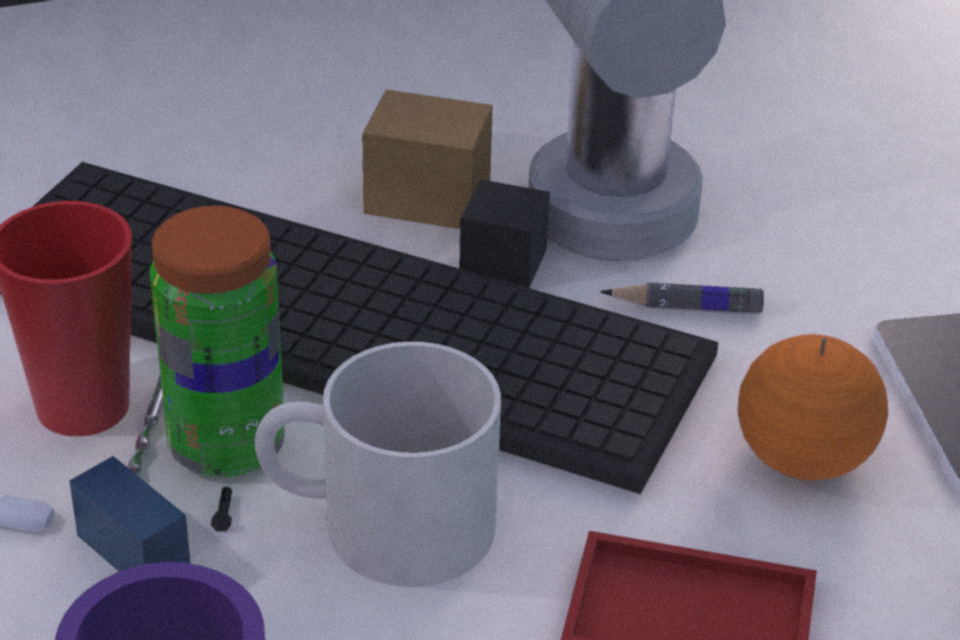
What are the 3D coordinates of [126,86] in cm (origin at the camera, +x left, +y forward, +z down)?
(24.7, 134.5, -16.3)

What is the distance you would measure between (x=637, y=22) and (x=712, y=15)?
0.05 metres

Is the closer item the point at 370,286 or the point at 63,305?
the point at 63,305

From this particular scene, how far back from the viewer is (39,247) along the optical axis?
3.413 feet

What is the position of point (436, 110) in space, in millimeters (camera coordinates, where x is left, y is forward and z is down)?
(27, 1213, -132)

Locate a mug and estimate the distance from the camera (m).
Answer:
(399, 493), 0.933 m

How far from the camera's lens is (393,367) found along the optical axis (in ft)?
3.25

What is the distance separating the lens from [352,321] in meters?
1.12

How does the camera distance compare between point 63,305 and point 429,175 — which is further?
point 429,175

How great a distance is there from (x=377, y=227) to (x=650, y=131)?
185 mm

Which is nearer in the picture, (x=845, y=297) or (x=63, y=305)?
(x=63, y=305)

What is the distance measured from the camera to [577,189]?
3.922 ft

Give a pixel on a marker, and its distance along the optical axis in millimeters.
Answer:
[692, 297], 1149 millimeters

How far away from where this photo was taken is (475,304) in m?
1.13

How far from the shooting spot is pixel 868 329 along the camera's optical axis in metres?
1.15

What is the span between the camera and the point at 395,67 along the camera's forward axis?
1.37m

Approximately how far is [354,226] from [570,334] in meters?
0.18

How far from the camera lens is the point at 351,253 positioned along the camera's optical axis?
116.7 cm

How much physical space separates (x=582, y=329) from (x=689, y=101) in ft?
0.97
